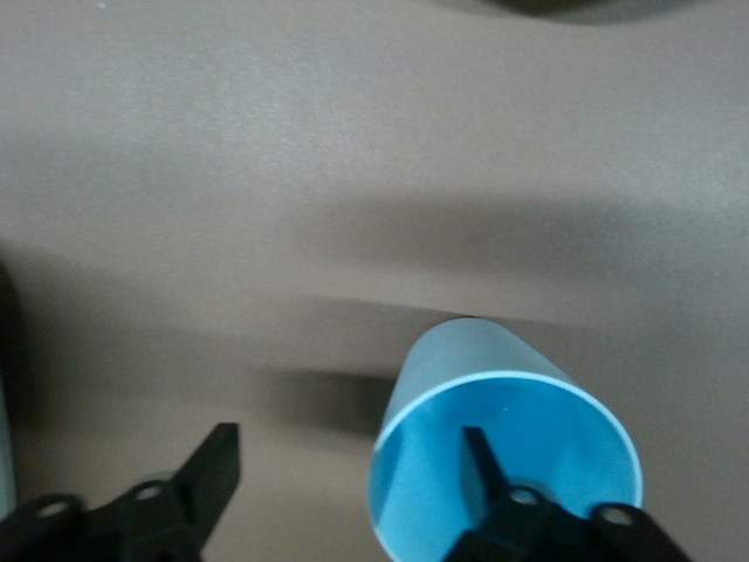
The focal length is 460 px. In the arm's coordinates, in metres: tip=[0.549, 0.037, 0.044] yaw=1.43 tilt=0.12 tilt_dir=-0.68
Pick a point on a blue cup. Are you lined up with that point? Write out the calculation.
Blue cup: at (469, 375)
Going straight down, the gripper lands at: (363, 397)
Error right in the image ≈ 0.038 m
Error up in the image ≈ 0.045 m
Image right, in the arm's axes = (cos(yaw), sin(yaw)) = (cos(1.43), sin(1.43)) = (0.140, 0.990)
Image up, in the arm's axes = (-sin(yaw), cos(yaw)) = (-0.990, 0.140)
Move = error right × image right + error up × image up = 0.038 × (0.140, 0.990) + 0.045 × (-0.990, 0.140) = (-0.039, 0.044) m
New position = tip + move = (0.549, 0.037) + (-0.039, 0.044) = (0.510, 0.081) m
Distance to move = √((-0.039)² + 0.044²) = 0.059 m
Lined up (within 0.02 m)? 0.059 ≥ 0.02, so no
